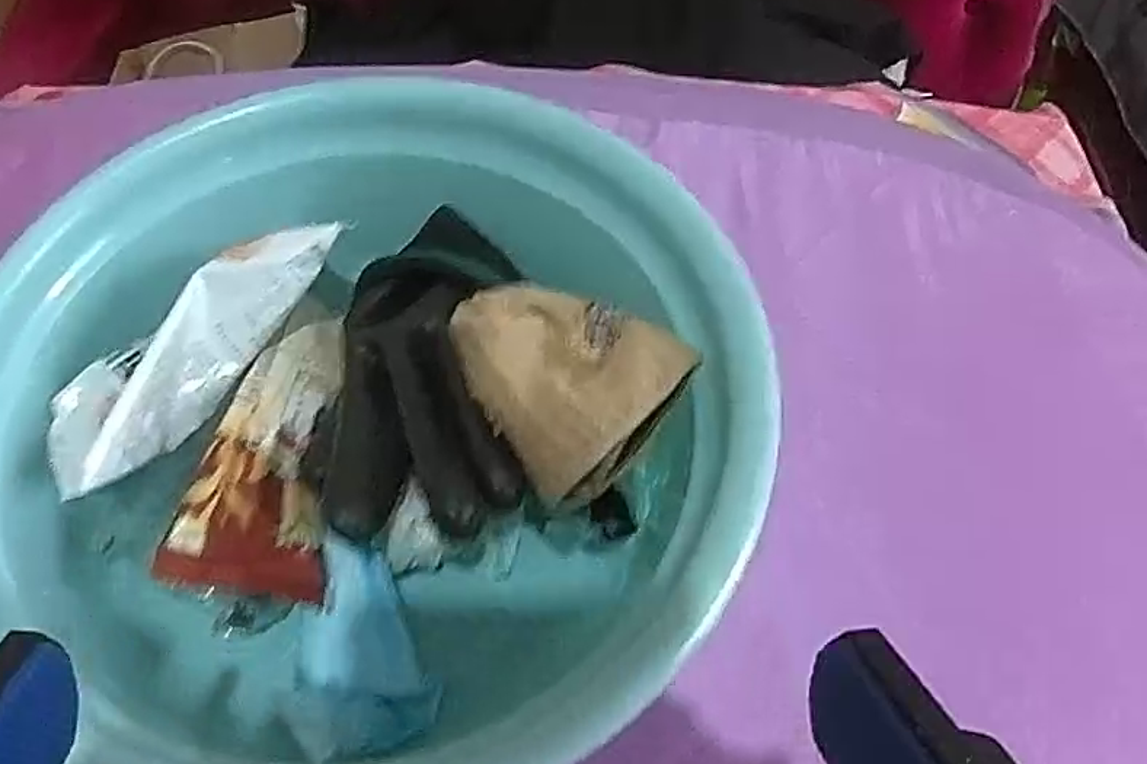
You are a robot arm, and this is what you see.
**Question:** Were the photo reflected across its horizontal midline, where would the white wrapper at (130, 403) end up, left or right?
**Answer:** left

**Question:** Pushing the white wrapper from its right side in the image, would it travel toward the edge or the middle of the photo?
**Answer:** the edge

